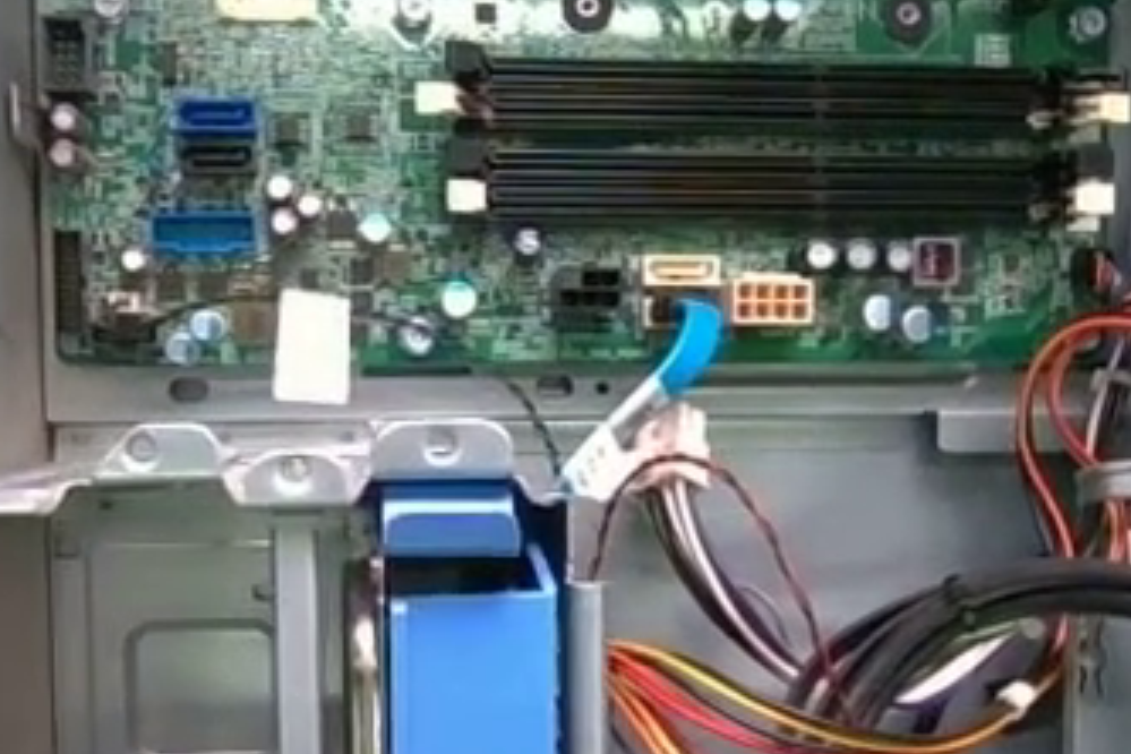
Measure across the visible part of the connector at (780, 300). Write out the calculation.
Real size ~ 2.0 cm
Endpoints: (728, 300), (813, 300)
Size in pixels = 813 - 728 = 85 px
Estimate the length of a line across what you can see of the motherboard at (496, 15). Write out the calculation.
Real size ~ 24.3 cm
Endpoints: (42, 15), (1108, 15)
Size in pixels = 1108 - 42 = 1066 px
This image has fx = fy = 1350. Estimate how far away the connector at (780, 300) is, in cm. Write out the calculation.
Depth = focal length * real size / size in pixels = 1350 * 2.0 / 85 = 31.8 cm
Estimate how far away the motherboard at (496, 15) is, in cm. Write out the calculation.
Depth = focal length * real size / size in pixels = 1350 * 24.3 / 1066 = 30.8 cm
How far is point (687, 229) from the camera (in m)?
0.307
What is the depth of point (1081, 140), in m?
0.305
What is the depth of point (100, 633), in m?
0.316
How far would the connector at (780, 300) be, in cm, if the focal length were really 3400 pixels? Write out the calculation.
Depth = focal length * real size / size in pixels = 3400 * 2.0 / 85 = 80.0 cm
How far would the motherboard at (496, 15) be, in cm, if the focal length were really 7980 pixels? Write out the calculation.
Depth = focal length * real size / size in pixels = 7980 * 24.3 / 1066 = 181.9 cm
